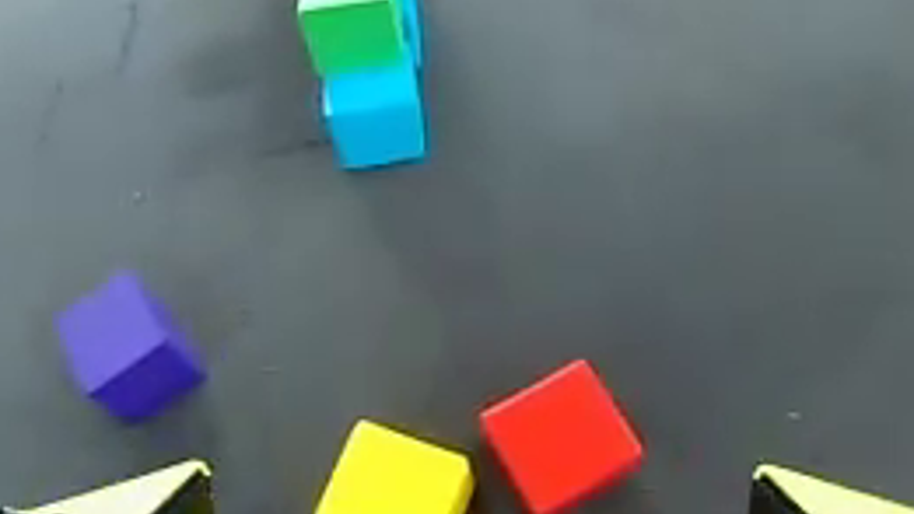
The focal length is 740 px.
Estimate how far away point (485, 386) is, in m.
0.214
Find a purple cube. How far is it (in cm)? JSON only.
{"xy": [131, 358], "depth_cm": 19.4}
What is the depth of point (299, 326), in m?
0.228
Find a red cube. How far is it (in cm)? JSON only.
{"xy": [558, 435], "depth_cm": 17.8}
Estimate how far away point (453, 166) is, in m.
0.258
